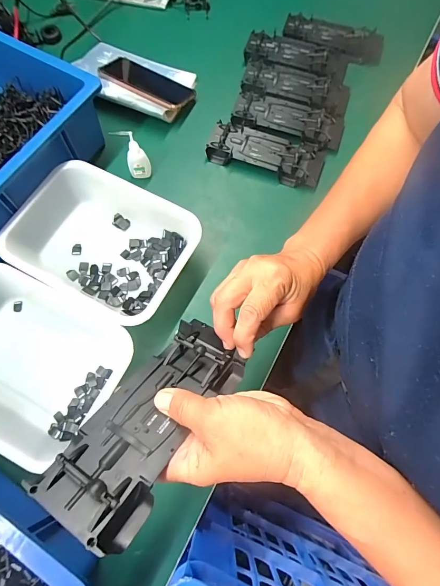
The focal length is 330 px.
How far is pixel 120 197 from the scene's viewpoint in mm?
511

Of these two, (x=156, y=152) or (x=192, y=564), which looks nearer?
(x=192, y=564)

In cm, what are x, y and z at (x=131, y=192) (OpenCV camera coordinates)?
(-13.3, -15.0, 49.6)

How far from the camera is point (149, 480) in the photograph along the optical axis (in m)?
0.215

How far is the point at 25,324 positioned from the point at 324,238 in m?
0.430

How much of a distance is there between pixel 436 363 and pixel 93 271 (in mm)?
451

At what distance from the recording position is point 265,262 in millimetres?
286

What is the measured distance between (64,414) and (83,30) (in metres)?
0.723

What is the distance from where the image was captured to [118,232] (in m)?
0.529

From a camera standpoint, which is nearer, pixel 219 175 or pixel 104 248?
pixel 104 248

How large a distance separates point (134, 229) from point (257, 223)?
199 mm

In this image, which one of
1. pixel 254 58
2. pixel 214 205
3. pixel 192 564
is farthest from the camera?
pixel 254 58

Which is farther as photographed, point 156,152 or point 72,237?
point 156,152

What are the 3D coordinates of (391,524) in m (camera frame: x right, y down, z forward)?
(0.103, 0.140, 0.198)

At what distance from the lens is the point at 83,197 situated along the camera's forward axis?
0.540m

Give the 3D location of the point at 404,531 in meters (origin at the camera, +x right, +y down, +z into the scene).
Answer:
(0.111, 0.144, 0.198)

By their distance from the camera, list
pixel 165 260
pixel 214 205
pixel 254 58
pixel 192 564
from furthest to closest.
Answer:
pixel 254 58 > pixel 214 205 > pixel 165 260 > pixel 192 564

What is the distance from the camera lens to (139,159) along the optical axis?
52.9 cm

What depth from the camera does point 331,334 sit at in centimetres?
37.2

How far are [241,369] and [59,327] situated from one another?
301 mm

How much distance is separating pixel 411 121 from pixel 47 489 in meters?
0.402

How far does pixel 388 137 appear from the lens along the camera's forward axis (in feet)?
1.050

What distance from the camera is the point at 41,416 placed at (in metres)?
0.439
